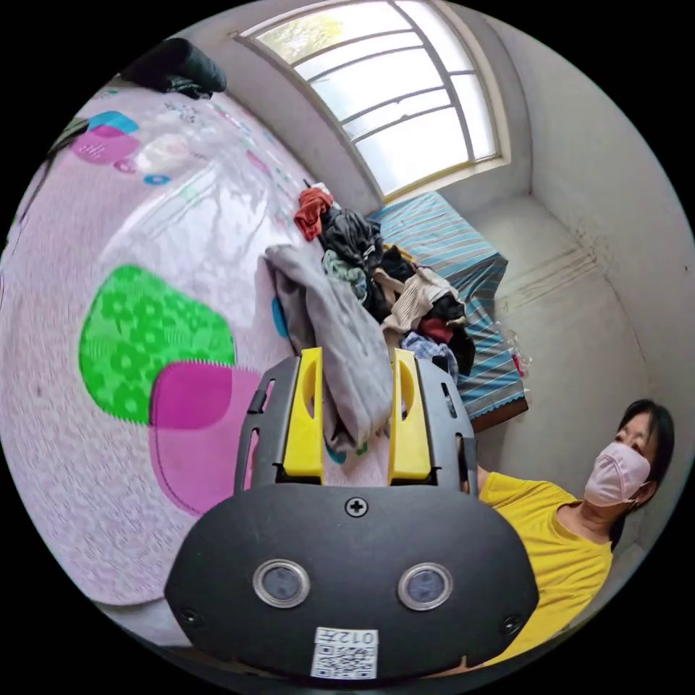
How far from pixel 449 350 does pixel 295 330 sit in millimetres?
715

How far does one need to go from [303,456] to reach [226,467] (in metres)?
0.107

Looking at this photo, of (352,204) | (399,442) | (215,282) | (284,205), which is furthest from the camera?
(352,204)

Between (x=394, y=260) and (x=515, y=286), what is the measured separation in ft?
4.196

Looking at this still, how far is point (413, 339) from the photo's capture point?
2.333 feet

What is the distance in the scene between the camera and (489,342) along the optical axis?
101.8 cm

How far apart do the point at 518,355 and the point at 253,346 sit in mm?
1302

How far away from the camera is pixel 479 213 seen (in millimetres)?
1470

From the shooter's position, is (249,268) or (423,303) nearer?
(249,268)

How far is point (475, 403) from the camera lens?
974 millimetres

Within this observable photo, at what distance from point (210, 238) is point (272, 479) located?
277mm

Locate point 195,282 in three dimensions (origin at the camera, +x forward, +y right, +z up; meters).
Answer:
(0.164, -0.154, 0.070)

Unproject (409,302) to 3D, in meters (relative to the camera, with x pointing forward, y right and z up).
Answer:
(0.817, 0.252, 0.212)

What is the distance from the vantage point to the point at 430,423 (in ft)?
0.249

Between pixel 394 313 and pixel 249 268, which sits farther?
pixel 394 313

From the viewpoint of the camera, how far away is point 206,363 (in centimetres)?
14.7

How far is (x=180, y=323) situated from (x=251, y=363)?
0.079m

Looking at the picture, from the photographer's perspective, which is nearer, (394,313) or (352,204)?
(394,313)

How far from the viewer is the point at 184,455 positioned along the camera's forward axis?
101mm

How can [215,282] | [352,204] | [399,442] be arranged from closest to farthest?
1. [399,442]
2. [215,282]
3. [352,204]

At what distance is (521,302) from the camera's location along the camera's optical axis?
4.206ft

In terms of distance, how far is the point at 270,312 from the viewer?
25.5 cm

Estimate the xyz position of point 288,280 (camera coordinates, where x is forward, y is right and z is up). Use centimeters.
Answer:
(28.2, -8.9, 10.6)
